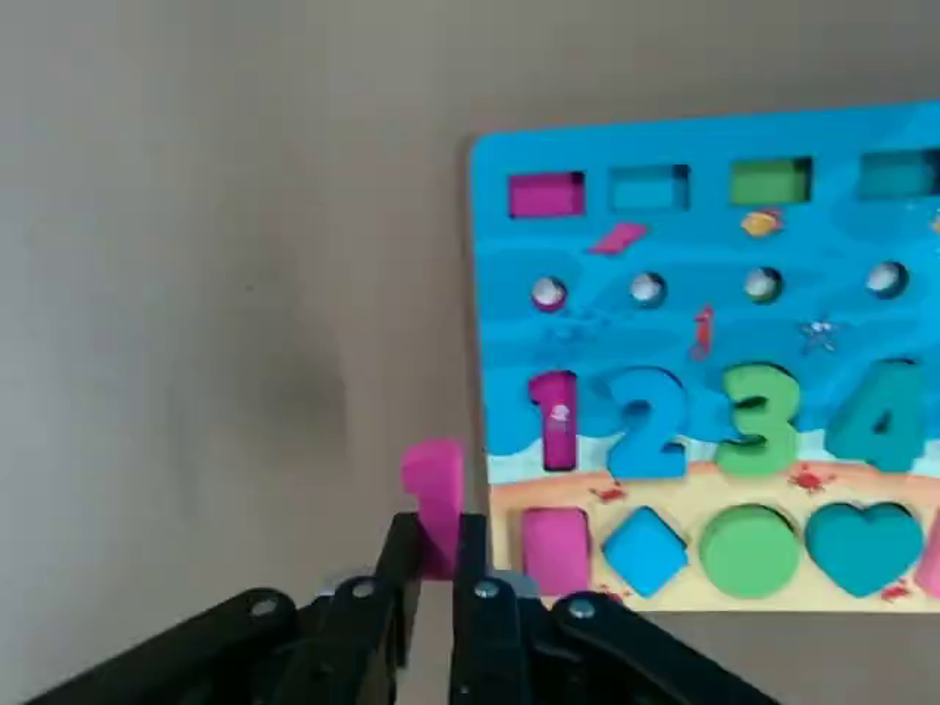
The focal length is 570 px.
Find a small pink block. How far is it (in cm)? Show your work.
Location: (555, 535)
Endpoints: (523, 552), (589, 552)
Apparent size = 589 - 523 = 66 px
Real size ~ 2.4 cm
Depth = focal length * real size / apparent size = 570 * 2.4 / 66 = 20.7 cm
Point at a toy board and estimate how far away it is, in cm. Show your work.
Location: (710, 290)
Endpoints: (705, 119), (705, 610)
Apparent size = 610 - 119 = 491 px
Real size ~ 17.4 cm
Depth = focal length * real size / apparent size = 570 * 17.4 / 491 = 20.2 cm
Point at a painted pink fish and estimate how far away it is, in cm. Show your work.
Location: (624, 234)
Endpoints: (597, 253), (638, 225)
Apparent size = sqrt((638 - 597)**2 + (253 - 225)**2) = 50 px
Real size ~ 1.6 cm
Depth = focal length * real size / apparent size = 570 * 1.6 / 50 = 18.2 cm
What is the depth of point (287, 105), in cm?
19.0
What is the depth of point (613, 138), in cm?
17.9
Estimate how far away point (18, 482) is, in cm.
23.5
